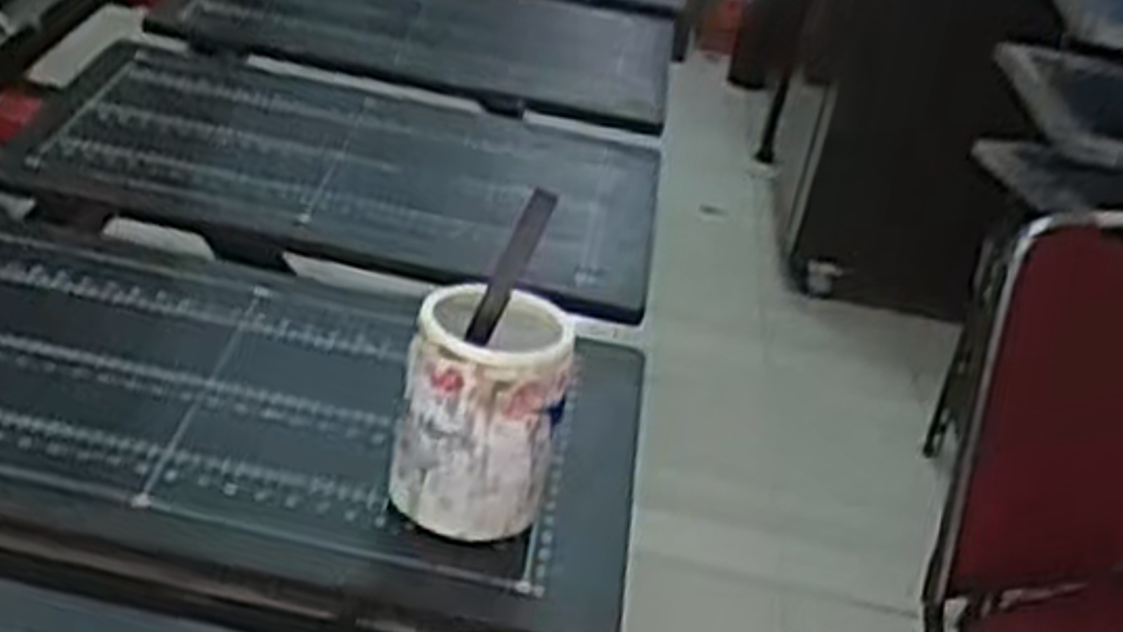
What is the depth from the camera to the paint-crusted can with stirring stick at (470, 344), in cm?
105.8
